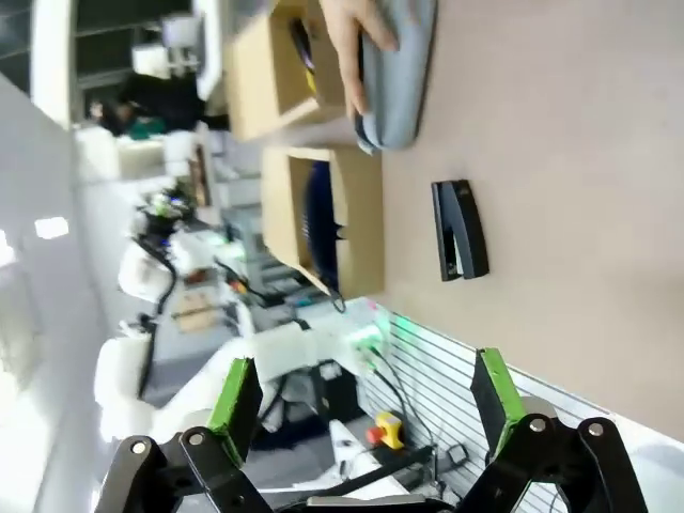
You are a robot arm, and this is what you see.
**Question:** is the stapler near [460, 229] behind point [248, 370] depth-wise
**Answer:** yes

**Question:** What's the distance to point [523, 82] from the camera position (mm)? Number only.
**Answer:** 320

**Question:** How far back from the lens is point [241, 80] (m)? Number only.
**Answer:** 0.775

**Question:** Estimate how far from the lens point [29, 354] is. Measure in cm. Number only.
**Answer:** 229.9

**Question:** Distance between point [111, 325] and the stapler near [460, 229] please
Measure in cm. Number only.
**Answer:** 580.0

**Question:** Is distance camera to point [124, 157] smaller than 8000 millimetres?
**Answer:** yes

